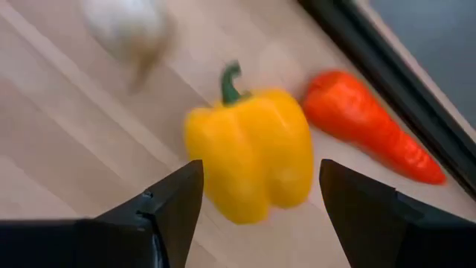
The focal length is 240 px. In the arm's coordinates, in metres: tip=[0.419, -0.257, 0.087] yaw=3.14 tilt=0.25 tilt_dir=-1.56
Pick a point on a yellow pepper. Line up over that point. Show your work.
Yellow pepper: pixel (253, 152)
Going straight down, the gripper lands at: (257, 167)
Error right in the image ≈ -0.002 m
Error up in the image ≈ 0.008 m
Image right, in the arm's axes = (cos(yaw), sin(yaw)) = (cos(3.14), sin(3.14)) = (-1.000, 0.002)
Image up, in the arm's axes = (-sin(yaw), cos(yaw)) = (-0.002, -1.000)
Move = error right × image right + error up × image up = -0.002 × (-1.000, 0.002) + 0.008 × (-0.002, -1.000) = (0.002, -0.008) m
Target = tip + move = (0.419, -0.257) + (0.002, -0.008) = (0.421, -0.265) m
Distance to move = √(0.002² + (-0.008)²) = 0.008 m
Already lined up (within 0.02 m)? 0.008 < 0.02, so yes
